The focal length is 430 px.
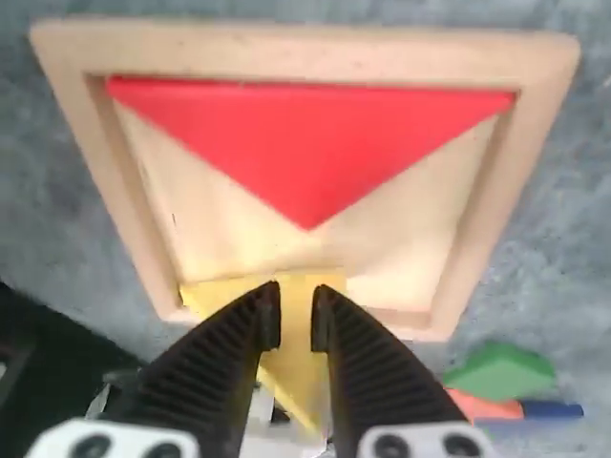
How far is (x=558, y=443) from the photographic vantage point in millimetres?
285

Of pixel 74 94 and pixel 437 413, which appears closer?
pixel 437 413

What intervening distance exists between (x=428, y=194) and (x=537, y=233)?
1.73 inches

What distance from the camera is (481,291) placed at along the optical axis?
176 mm

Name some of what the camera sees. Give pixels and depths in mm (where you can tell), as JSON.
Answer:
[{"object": "red triangle", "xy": [305, 144], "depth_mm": 123}, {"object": "yellow triangle", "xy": [295, 375]}, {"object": "tray", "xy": [531, 161], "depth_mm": 124}]

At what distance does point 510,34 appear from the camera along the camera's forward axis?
4.04 inches

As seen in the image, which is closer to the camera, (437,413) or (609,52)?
(437,413)

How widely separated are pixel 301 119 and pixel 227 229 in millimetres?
58

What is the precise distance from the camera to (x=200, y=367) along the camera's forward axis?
0.304ft

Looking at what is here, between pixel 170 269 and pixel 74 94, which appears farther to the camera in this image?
pixel 170 269

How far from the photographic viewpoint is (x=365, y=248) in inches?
6.30

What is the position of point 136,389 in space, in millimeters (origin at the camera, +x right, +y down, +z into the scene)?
(-32, 32, 85)

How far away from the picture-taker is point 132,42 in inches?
4.16

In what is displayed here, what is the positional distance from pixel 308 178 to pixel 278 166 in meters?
0.010

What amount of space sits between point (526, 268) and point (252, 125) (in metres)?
0.117

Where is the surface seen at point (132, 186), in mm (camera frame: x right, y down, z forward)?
(-55, -12, 140)

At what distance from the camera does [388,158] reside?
124 mm

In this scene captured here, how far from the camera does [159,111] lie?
11.8cm
